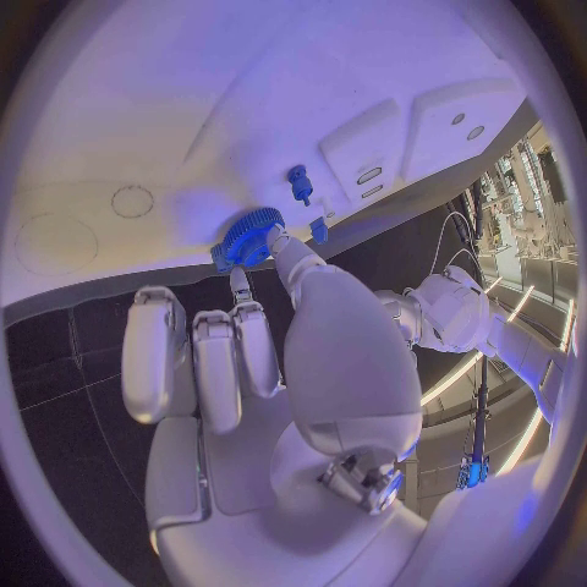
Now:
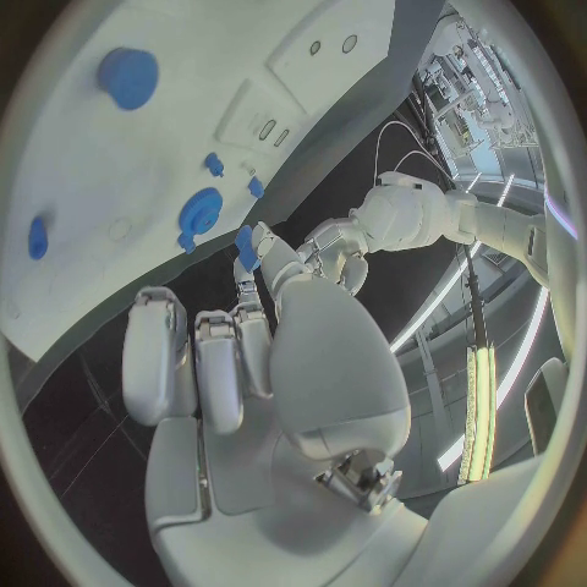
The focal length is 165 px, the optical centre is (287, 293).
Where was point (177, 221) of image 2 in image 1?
[219, 229]
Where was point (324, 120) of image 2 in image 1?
[406, 190]
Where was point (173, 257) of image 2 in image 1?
[195, 264]
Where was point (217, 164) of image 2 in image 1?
[304, 184]
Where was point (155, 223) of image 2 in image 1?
[189, 219]
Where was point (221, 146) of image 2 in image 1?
[320, 165]
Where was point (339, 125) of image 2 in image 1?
[411, 199]
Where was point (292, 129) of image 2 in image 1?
[386, 187]
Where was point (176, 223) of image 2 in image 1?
[216, 229]
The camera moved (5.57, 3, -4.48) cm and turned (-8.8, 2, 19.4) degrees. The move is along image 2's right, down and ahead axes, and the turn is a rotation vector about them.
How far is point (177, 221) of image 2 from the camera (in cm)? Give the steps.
Match in image 1: (219, 229)
Lens distortion: too large to triangulate
Estimated depth ~ 17.2 cm
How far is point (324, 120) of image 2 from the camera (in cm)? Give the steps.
Match in image 1: (406, 190)
Lens distortion: too large to triangulate
Estimated depth ~ 22.2 cm
